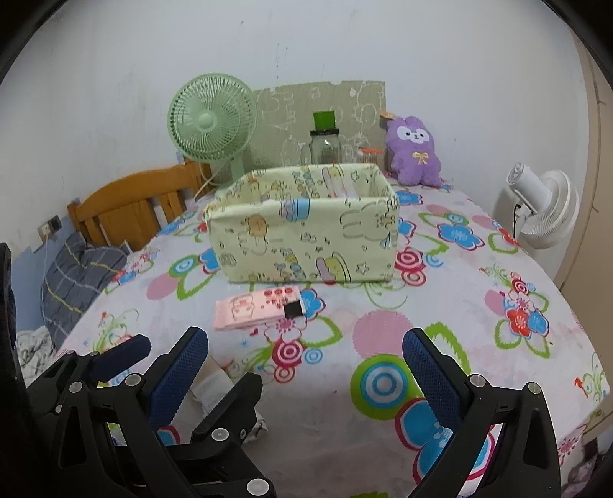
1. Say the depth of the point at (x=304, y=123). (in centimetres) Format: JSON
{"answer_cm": 59.2}
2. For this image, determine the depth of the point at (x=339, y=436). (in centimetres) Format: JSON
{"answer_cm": 12.6}
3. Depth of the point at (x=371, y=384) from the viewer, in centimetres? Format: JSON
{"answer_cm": 15.6}
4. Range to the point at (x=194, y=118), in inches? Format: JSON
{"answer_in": 15.4}
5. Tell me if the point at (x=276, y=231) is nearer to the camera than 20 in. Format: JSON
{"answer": true}
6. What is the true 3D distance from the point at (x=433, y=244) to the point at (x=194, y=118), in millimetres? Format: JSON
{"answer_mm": 510}
